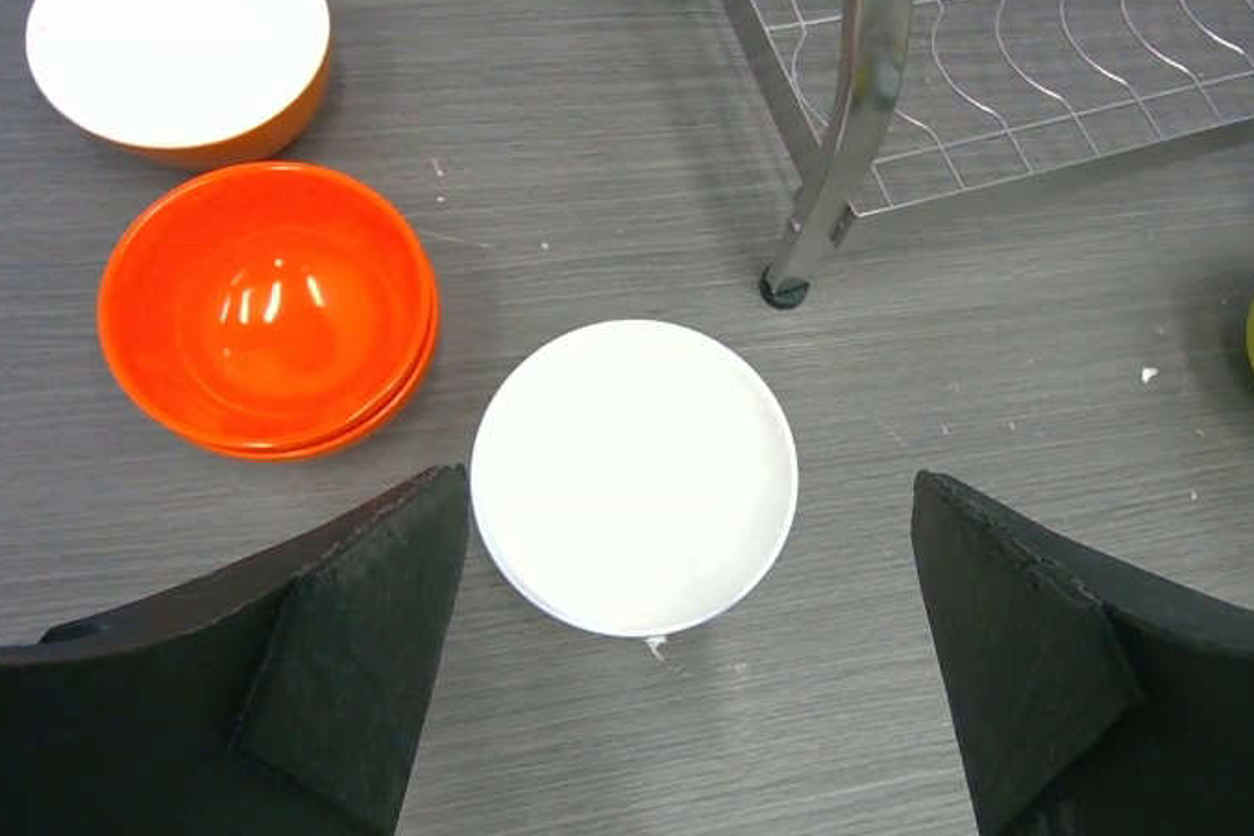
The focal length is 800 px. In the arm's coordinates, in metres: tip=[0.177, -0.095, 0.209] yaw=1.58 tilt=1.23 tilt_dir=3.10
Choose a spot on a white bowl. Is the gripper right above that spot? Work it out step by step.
White bowl: pixel (635, 476)
Spot straight below the gripper: (638, 586)
Error right in the image ≈ -0.002 m
Error up in the image ≈ 0.040 m
Image right, in the arm's axes = (cos(yaw), sin(yaw)) = (cos(1.58), sin(1.58)) = (-0.009, 1.000)
Image up, in the arm's axes = (-sin(yaw), cos(yaw)) = (-1.000, -0.009)
Move = error right × image right + error up × image up = -0.002 × (-0.009, 1.000) + 0.040 × (-1.000, -0.009) = (-0.040, -0.002) m
Target = tip + move = (0.177, -0.095) + (-0.040, -0.002) = (0.137, -0.097) m
Distance to move = √((-0.040)² + (-0.002)²) = 0.040 m
Lined up (within 0.02 m)? 0.040 ≥ 0.02, so no
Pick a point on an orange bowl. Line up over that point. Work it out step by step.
Orange bowl: pixel (269, 309)
Spot straight below the gripper: (638, 586)
Error right in the image ≈ -0.146 m
Error up in the image ≈ 0.105 m
Image right, in the arm's axes = (cos(yaw), sin(yaw)) = (cos(1.58), sin(1.58)) = (-0.009, 1.000)
Image up, in the arm's axes = (-sin(yaw), cos(yaw)) = (-1.000, -0.009)
Move = error right × image right + error up × image up = -0.146 × (-0.009, 1.000) + 0.105 × (-1.000, -0.009) = (-0.104, -0.147) m
Target = tip + move = (0.177, -0.095) + (-0.104, -0.147) = (0.073, -0.242) m
Distance to move = √((-0.104)² + (-0.147)²) = 0.180 m
Lined up already (within 0.02 m)? 0.180 ≥ 0.02, so no
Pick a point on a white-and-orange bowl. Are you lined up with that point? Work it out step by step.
White-and-orange bowl: pixel (176, 45)
Spot straight below the gripper: (638, 586)
Error right in the image ≈ -0.207 m
Error up in the image ≈ 0.228 m
Image right, in the arm's axes = (cos(yaw), sin(yaw)) = (cos(1.58), sin(1.58)) = (-0.009, 1.000)
Image up, in the arm's axes = (-sin(yaw), cos(yaw)) = (-1.000, -0.009)
Move = error right × image right + error up × image up = -0.207 × (-0.009, 1.000) + 0.228 × (-1.000, -0.009) = (-0.226, -0.209) m
Target = tip + move = (0.177, -0.095) + (-0.226, -0.209) = (-0.049, -0.304) m
Distance to move = √((-0.226)² + (-0.209)²) = 0.308 m
Lined up (within 0.02 m)? 0.308 ≥ 0.02, so no
